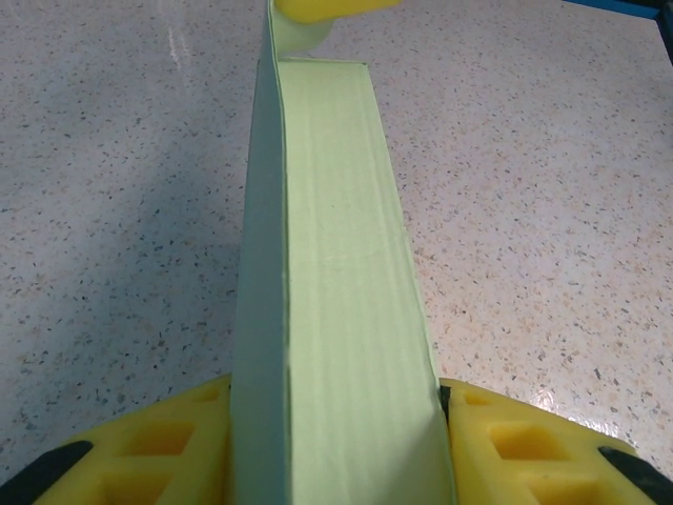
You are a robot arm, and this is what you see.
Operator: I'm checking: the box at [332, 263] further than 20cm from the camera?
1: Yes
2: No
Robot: 2
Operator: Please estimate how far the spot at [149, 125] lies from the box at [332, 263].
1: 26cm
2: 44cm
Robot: 1
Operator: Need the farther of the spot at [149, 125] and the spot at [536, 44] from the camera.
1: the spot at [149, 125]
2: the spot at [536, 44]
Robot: 2
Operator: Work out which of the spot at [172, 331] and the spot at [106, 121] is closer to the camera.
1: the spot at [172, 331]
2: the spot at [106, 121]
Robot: 1
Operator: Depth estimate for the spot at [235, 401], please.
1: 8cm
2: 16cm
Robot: 1
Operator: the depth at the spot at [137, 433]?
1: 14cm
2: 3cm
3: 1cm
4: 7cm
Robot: 4
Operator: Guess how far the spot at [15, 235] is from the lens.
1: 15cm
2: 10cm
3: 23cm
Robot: 3
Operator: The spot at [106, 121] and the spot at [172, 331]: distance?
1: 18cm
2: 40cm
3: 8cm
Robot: 1
